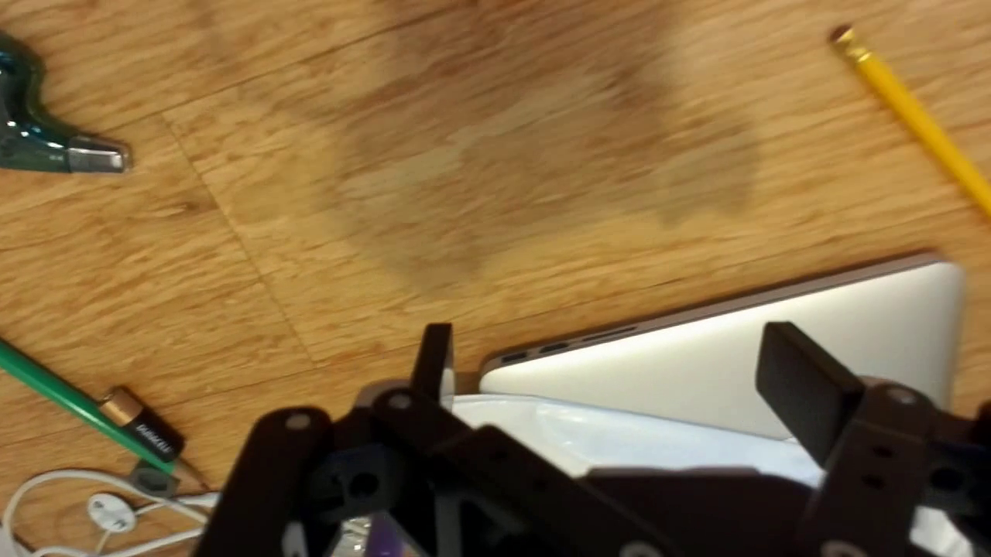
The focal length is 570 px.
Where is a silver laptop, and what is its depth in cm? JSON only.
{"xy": [666, 366], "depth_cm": 26.9}
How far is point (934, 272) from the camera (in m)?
0.242
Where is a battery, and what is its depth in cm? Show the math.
Position in the image: (121, 407)
Edge pixels: (106, 394), (179, 452)
Size in the image = √((179 − 106)² + (452 − 394)²) = 93 px
Real size ≈ 4.9 cm
Distance = focal length × real size ÷ size in the image = 570 × 4.9 ÷ 93 = 30.0 cm
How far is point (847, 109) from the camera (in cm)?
21.9
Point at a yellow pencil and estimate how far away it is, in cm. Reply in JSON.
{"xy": [876, 72], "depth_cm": 20.8}
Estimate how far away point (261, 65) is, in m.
0.215
